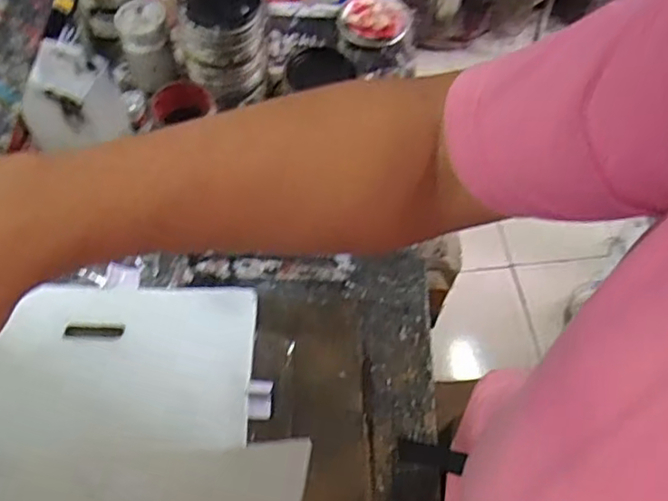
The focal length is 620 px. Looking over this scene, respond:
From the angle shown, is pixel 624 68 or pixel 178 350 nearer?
pixel 624 68

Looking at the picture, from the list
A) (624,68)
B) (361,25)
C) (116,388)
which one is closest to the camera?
(624,68)

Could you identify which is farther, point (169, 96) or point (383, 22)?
point (383, 22)

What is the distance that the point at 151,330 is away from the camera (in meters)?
0.696

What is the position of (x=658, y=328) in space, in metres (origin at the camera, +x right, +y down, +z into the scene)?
(0.135, 0.034, 0.268)

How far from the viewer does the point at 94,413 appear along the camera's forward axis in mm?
644

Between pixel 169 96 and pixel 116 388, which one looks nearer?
pixel 116 388

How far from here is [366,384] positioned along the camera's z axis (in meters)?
0.691

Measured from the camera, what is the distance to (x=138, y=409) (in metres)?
0.638

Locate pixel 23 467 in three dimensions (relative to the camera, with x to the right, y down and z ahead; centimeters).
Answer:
(-33.4, 23.3, 62.6)

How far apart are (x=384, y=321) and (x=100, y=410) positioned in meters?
0.336

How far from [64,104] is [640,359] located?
0.564 meters

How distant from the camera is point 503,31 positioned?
7.306ft

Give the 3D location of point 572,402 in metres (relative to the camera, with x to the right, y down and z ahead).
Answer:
(0.117, 0.077, 0.312)

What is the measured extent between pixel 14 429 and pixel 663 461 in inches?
24.96

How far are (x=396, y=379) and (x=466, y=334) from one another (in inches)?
37.76

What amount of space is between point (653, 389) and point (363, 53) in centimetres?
78.0

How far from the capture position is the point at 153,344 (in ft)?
2.259

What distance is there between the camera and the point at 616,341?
0.948ft

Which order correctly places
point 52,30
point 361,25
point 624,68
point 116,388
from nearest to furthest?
point 624,68 < point 116,388 < point 52,30 < point 361,25

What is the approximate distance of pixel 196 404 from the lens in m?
0.661

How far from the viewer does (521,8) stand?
2294 mm

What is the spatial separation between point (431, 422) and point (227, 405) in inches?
8.93
